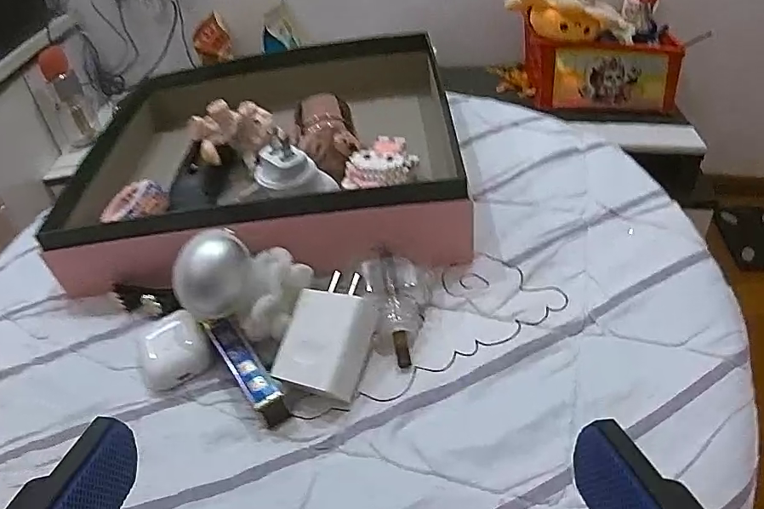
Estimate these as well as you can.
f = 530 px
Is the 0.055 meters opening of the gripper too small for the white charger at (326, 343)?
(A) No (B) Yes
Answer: (A) No
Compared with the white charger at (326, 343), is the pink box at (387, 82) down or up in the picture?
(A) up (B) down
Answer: (A) up
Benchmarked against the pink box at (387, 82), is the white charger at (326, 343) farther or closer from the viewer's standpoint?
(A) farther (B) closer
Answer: (B) closer
